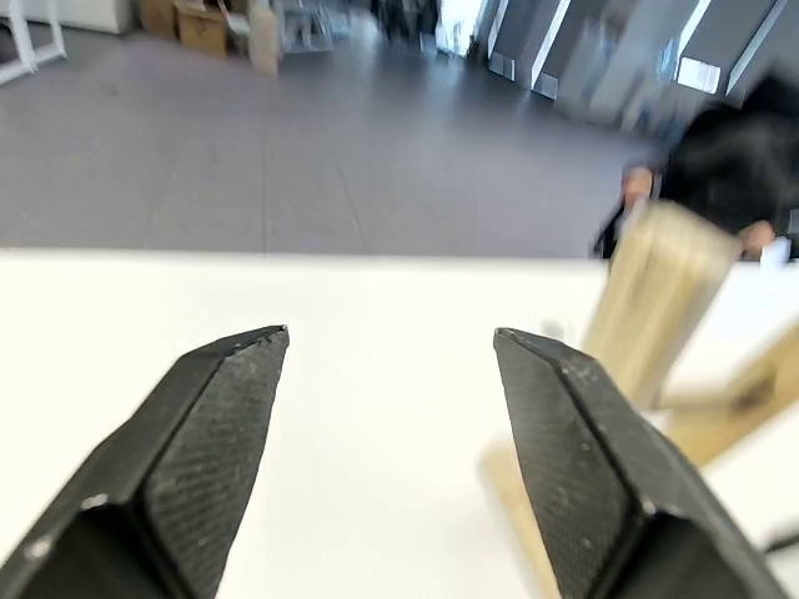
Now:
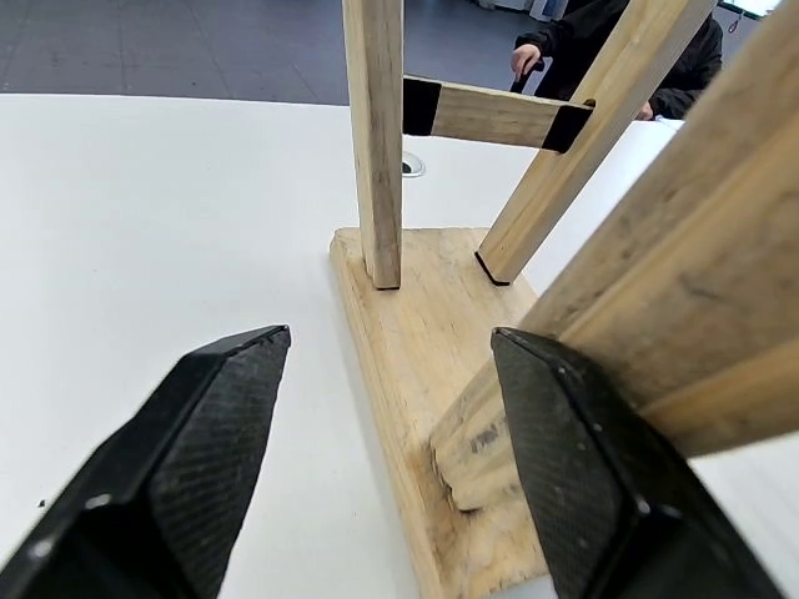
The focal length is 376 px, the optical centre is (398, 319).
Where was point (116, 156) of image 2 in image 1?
[338, 364]
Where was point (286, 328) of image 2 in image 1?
on the gripper
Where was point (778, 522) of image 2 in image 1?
out of view
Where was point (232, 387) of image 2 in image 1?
on the gripper
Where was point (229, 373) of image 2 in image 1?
on the gripper
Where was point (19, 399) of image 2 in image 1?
out of view
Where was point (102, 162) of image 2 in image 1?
[330, 371]
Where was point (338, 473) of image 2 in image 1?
out of view
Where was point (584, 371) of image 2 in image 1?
on the gripper
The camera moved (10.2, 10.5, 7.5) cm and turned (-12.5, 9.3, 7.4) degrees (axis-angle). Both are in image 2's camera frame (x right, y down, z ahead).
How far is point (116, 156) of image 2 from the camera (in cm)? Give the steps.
Match in image 1: (338, 364)
Lens distortion: small
Corrected for the turn = (338, 364) rotated by (12.5, -9.3, -7.4) degrees = (275, 294)
Parallax in x = 275 - 116 = 159 px
Pixels from centre = 275 - 398 = -123 px
Depth = (focal length · move right - pixels from centre · move ahead) / parallax = (376 · 10.2 - (-123) · 7.5) / 159 = (3835.2 - (-922.5)) / 159 = 4757.7 / 159 = 29.9 cm
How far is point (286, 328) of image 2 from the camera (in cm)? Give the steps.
Match in image 1: it moves with the camera, so can't triangulate
Estimated depth ≈ 10.1 cm
